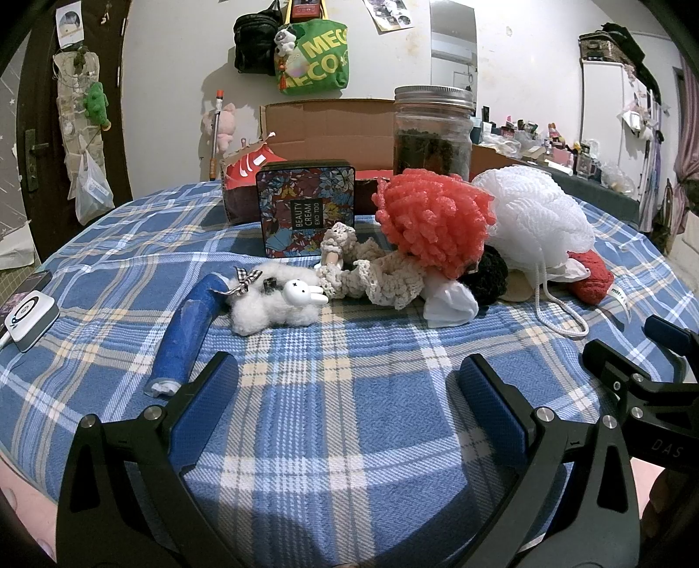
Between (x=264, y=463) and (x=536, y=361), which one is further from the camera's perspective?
(x=536, y=361)

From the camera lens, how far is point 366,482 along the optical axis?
0.070m

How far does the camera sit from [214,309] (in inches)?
5.15

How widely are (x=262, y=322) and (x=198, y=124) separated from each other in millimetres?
1455

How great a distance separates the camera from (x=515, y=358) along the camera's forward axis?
113 millimetres

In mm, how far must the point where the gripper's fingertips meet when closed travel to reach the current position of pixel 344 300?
34

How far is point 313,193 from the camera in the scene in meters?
0.178

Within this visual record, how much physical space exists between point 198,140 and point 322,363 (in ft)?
4.874

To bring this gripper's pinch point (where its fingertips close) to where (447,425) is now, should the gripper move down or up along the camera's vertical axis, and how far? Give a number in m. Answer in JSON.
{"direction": "down", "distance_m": 0.022}

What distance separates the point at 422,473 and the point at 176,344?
112 mm

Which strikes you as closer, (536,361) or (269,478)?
(269,478)

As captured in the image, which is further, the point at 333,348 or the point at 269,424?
the point at 333,348

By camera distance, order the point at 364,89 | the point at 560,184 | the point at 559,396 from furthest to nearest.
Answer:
the point at 364,89 → the point at 560,184 → the point at 559,396

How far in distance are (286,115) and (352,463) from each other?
0.500m

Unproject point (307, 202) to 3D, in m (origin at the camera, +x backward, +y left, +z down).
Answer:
(-0.181, 0.028, -0.053)

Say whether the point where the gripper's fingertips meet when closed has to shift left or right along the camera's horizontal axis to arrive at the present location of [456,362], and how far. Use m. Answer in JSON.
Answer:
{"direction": "right", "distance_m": 0.052}

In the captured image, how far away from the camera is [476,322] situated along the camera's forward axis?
0.138 m

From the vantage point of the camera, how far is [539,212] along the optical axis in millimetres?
122

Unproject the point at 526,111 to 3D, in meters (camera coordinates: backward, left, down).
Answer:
(-1.180, -1.134, -1.061)

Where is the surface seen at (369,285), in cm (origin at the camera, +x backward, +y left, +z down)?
(-13.0, -1.1, 0.3)

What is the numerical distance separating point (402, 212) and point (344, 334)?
6.5 centimetres

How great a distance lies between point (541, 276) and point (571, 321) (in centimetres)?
3.9

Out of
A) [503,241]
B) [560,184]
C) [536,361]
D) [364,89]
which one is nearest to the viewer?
[536,361]

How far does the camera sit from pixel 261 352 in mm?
120

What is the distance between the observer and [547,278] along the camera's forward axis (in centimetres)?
14.7

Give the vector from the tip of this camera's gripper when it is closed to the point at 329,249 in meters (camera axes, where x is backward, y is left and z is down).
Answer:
(-0.040, 0.011, -0.054)

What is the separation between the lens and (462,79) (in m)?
1.088
